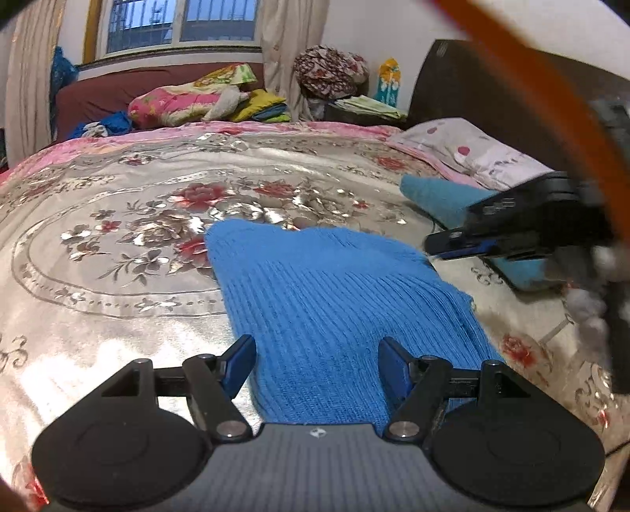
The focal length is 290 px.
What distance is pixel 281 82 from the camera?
1.767 meters

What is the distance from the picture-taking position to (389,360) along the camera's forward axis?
0.409 ft

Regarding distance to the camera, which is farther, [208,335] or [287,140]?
[287,140]

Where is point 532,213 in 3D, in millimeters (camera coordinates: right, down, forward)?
(125, -35, 135)

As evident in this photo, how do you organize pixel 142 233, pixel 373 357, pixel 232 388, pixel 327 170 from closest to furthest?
pixel 232 388, pixel 373 357, pixel 142 233, pixel 327 170

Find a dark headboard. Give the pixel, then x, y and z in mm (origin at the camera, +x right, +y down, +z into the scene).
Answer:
(491, 91), at (765, -795, 929)

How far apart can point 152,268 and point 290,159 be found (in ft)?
1.493

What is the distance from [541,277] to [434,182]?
0.794ft

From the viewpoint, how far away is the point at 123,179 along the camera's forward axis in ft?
1.503

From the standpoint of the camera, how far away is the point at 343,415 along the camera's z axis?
13.9cm

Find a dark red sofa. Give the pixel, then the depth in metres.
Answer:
[98, 102], 1.318 metres

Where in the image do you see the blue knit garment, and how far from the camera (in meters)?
[335, 307], 0.187 meters

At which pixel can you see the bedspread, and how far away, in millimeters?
[117,236], 311 millimeters

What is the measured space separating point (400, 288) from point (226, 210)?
0.288 metres

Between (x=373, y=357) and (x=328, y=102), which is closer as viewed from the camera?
(x=373, y=357)

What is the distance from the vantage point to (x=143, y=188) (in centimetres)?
43.6

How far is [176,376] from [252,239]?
7.07 inches

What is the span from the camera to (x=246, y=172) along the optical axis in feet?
1.748

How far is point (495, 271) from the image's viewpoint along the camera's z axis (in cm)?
35.4

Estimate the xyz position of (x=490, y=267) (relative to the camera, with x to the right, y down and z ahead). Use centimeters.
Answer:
(24.3, -0.8, 36.2)

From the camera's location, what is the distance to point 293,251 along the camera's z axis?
0.247 meters
